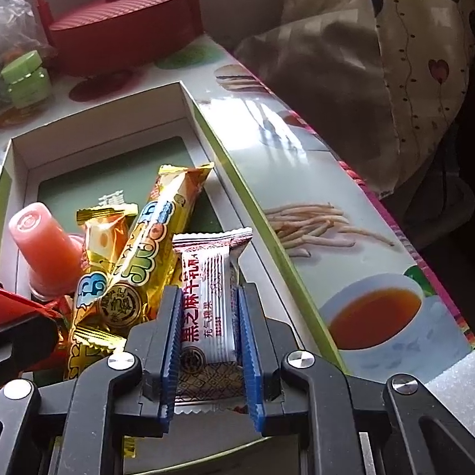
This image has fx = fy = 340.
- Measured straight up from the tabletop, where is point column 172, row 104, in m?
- 0.020 m
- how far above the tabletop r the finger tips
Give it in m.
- 0.029 m
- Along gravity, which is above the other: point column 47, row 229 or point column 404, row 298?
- point column 47, row 229
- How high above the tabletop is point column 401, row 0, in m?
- 0.045 m
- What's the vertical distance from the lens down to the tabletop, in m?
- 0.145 m
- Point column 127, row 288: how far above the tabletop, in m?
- 0.035 m
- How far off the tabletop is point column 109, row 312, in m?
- 0.033 m
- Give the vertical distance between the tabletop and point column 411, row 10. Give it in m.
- 0.030 m
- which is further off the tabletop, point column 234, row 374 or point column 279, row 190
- point column 234, row 374
